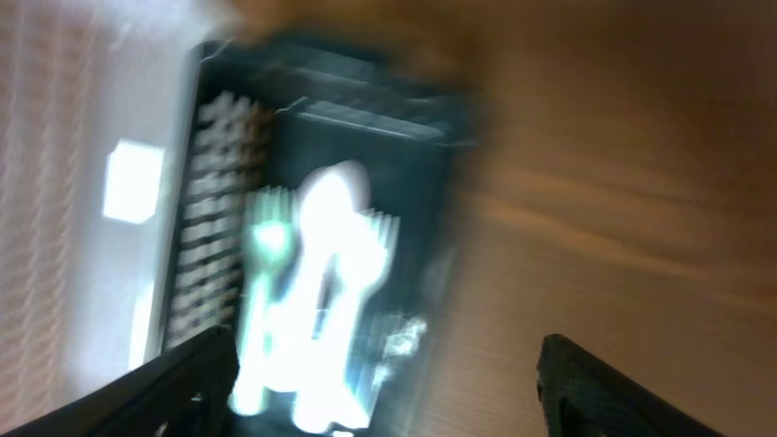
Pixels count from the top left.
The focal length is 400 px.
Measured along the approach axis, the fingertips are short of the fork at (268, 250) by 0.146 meters.
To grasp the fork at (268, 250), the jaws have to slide left.
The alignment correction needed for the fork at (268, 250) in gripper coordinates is 0.074 meters to the left and 0.052 meters down.
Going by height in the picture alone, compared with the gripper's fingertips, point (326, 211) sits higher.
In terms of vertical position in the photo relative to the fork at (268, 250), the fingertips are further down.
